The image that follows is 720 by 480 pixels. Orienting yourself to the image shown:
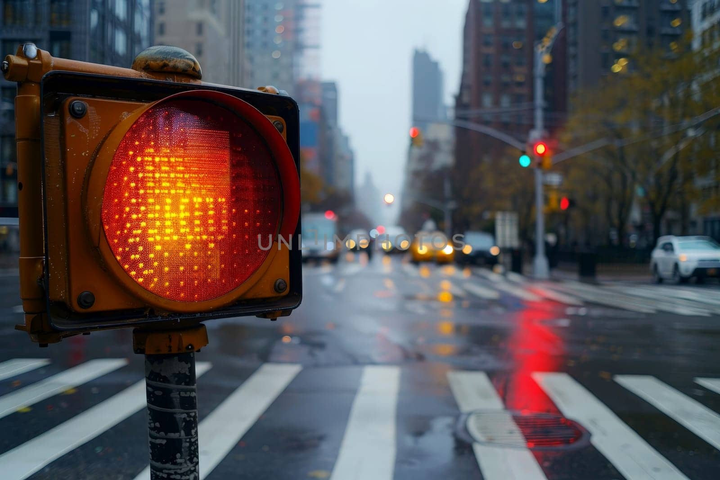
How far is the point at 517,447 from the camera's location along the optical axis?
17.5 ft

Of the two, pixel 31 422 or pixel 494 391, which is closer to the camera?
pixel 31 422

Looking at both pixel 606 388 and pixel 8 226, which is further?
pixel 606 388

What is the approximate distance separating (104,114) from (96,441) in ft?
15.7

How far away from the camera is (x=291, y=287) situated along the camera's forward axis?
1.80 metres

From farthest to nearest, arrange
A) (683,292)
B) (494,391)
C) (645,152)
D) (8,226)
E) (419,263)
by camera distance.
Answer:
(419,263)
(645,152)
(683,292)
(494,391)
(8,226)

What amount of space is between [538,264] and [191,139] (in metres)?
29.3

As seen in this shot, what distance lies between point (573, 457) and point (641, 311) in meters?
11.3

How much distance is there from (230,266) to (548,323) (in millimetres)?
12618

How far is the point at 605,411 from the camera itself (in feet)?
21.4

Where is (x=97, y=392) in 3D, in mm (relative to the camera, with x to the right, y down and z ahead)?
(-2975, 1729, 7277)

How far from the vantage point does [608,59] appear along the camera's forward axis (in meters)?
45.9

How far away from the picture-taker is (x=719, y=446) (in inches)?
209

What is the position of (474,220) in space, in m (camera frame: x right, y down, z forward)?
(12.07, -2.09, 67.94)

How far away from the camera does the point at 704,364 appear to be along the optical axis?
8656 millimetres

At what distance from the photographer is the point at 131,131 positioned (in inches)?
58.9

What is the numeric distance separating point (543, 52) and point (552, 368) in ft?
72.0

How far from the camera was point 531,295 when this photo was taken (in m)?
20.3

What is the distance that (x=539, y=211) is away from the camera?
30453mm

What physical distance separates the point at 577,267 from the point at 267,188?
118 feet

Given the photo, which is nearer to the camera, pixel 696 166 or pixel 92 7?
pixel 92 7

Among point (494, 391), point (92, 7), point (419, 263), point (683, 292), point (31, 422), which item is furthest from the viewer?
point (419, 263)

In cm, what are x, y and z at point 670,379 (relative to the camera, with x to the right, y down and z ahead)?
(385, 172, 796)
